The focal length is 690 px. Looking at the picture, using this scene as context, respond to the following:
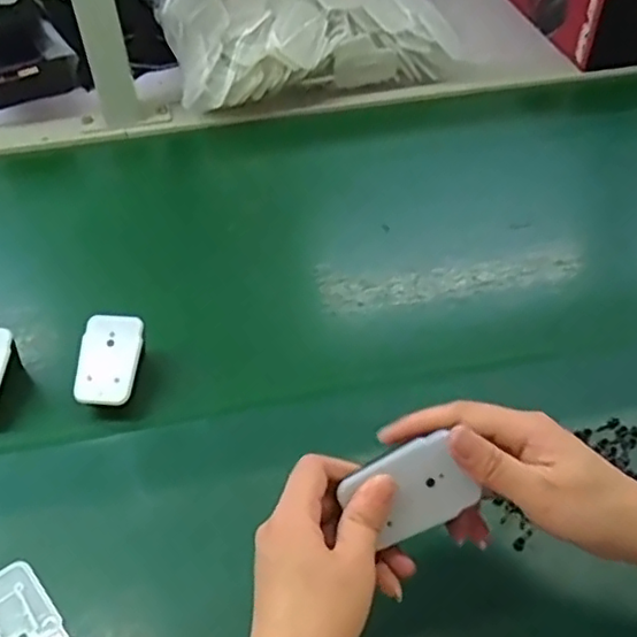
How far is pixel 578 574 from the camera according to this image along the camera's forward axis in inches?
16.40

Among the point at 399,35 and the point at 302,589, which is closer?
the point at 302,589

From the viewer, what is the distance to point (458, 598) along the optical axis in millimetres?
422

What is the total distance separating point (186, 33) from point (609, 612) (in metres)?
0.674

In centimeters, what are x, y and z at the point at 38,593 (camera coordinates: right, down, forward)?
(-17.0, 16.8, 40.4)

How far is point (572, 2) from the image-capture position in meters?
0.811

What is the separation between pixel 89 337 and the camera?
0.504 metres

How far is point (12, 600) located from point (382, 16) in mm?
641

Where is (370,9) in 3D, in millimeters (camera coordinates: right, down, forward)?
(54, -321, 741)

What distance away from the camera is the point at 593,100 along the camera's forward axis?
77.1 centimetres

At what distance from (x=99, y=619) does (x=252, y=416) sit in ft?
0.572

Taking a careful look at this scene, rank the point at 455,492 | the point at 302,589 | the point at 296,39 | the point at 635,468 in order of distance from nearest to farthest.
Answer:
the point at 302,589 < the point at 455,492 < the point at 635,468 < the point at 296,39

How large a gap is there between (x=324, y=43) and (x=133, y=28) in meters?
0.259

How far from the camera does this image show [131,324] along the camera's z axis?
0.508 meters

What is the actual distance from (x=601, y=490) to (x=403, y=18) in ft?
1.853

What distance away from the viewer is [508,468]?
0.344 meters

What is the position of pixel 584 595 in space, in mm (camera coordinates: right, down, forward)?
(162, 168, 414)

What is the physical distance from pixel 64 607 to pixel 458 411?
262mm

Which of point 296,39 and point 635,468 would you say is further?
point 296,39

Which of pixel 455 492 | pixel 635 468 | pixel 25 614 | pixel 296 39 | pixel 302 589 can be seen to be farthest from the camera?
pixel 296 39

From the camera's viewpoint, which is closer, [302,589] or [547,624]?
[302,589]

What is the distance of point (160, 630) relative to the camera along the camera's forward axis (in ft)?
1.334

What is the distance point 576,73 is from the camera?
0.788 m
